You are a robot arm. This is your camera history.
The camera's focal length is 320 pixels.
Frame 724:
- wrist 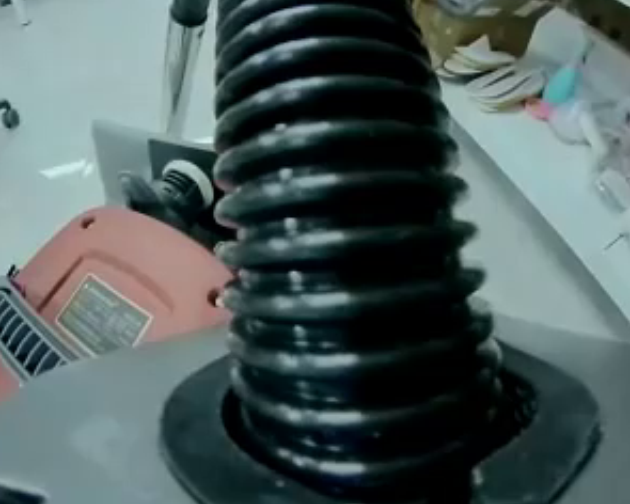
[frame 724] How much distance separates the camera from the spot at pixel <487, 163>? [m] 0.817 metres
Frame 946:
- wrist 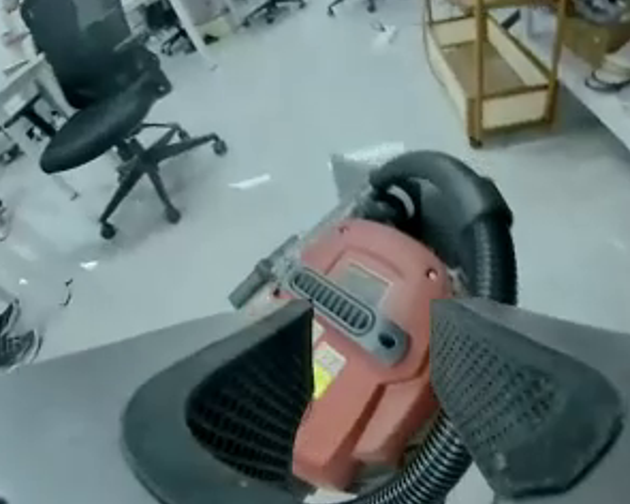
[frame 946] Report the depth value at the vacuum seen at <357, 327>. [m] 0.295 metres
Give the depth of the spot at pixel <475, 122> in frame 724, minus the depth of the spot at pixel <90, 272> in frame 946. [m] -0.653 metres
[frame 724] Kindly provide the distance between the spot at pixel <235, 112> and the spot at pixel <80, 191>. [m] 0.958 metres
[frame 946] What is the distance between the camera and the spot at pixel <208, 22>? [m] 2.671 metres
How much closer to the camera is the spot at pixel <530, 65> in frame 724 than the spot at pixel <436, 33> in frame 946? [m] 0.321 metres
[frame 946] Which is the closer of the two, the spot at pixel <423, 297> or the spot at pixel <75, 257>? the spot at pixel <423, 297>
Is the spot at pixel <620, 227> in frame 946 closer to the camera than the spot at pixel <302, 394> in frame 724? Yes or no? no
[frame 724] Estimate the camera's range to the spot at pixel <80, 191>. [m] 0.791 metres
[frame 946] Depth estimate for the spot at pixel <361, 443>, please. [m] 0.310 metres
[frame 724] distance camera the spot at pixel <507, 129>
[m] 0.635 metres
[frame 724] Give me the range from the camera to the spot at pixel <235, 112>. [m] 0.059 metres
